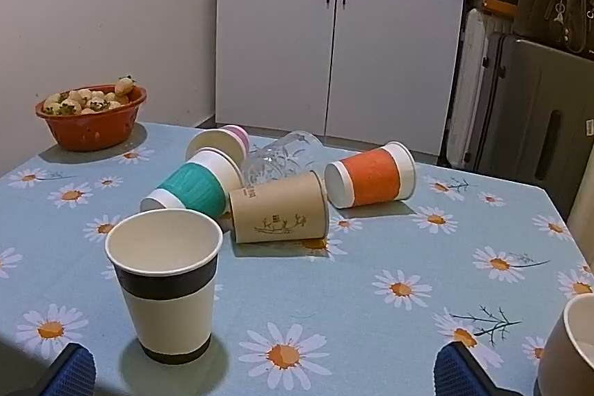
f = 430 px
[request] To make space for a caption beside the brown cup at (287, 207), away from the orange cup at (383, 173), should the image be padded on the right or left edge?
[reply] left
[request] If the brown cup at (287, 207) and the orange cup at (383, 173) were swept leftward together in the camera's view, which of the brown cup at (287, 207) or the orange cup at (383, 173) would be at the back, liable to be bumped from behind?
[reply] the orange cup
